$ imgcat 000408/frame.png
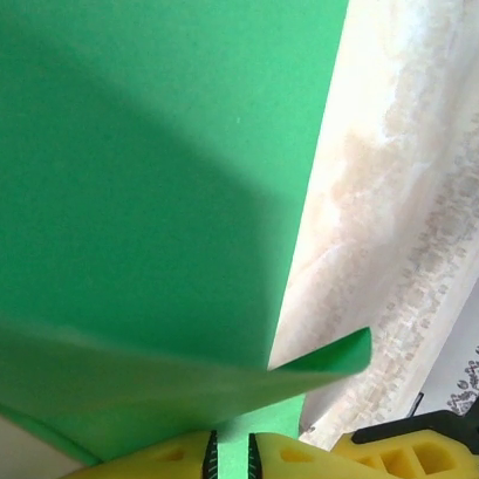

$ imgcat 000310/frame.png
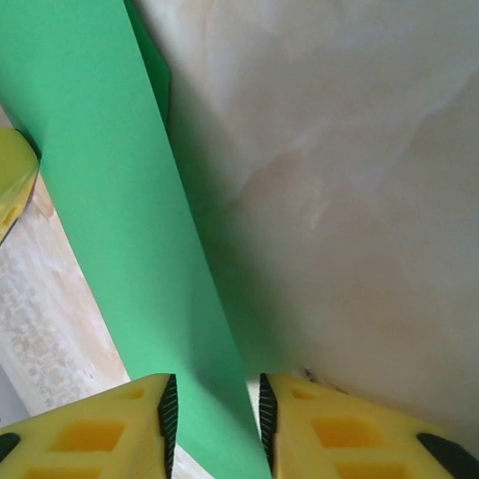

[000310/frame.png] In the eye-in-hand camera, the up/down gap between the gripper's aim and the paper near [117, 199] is 0.034 m up.
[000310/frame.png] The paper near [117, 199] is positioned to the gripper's left.
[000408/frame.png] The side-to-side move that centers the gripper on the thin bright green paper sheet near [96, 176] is 0.015 m to the left.
